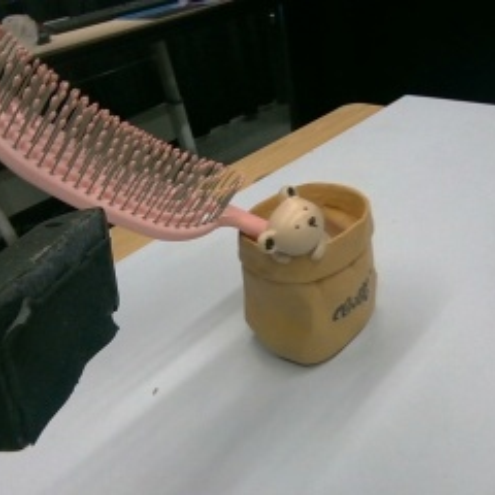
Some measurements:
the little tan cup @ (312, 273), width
0.076 meters.
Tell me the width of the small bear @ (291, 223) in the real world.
0.030 meters.
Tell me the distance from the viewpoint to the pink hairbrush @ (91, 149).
0.181 meters.
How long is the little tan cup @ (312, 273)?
0.109 meters.
